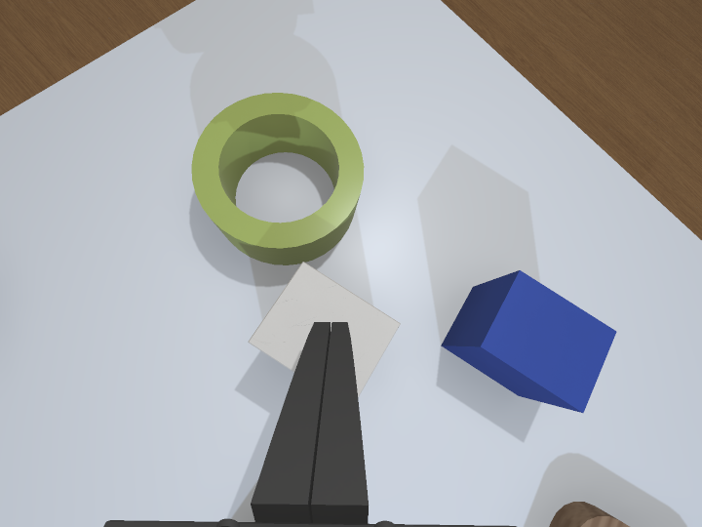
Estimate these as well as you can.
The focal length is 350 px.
- Distance of the surface at (596,184) from the lens?
(A) 0.299 m (B) 0.199 m (C) 0.088 m (D) 0.132 m
- (A) 0.299 m
- Please tell me the depth of the block at pixel (323,305) as seen from the camera.
(A) 0.326 m (B) 1.048 m (C) 0.584 m (D) 0.182 m
- (D) 0.182 m
- Is the separation between the surface at (507,195) and the camera under 0.6 m?
(A) No (B) Yes
- (B) Yes
- From where the camera sits, does the surface at (155,33) lie nearer than the surface at (78,284)?
(A) Yes (B) No
- (B) No
- How far is the surface at (624,416) from me, looking through this camera?
(A) 0.257 m (B) 0.476 m
- (A) 0.257 m
